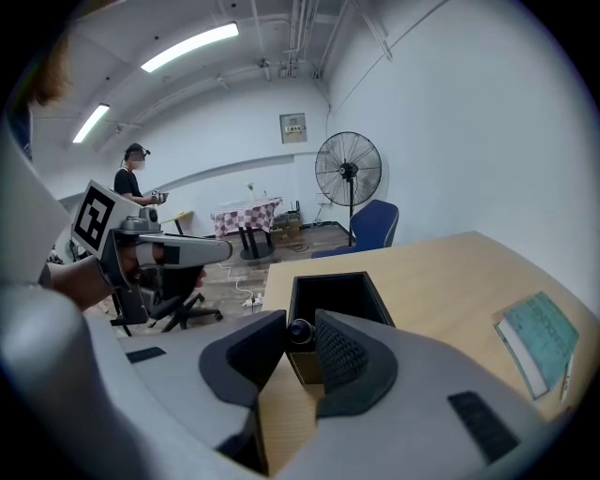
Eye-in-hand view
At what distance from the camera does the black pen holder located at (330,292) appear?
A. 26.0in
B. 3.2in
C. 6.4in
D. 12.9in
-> C.
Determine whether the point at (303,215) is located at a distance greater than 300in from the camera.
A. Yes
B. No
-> B.
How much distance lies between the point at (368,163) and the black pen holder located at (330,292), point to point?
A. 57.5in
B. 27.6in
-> A.
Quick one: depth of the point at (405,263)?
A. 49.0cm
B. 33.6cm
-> B.
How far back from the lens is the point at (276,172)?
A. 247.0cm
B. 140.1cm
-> A.
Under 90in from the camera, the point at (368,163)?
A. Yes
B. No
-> A.
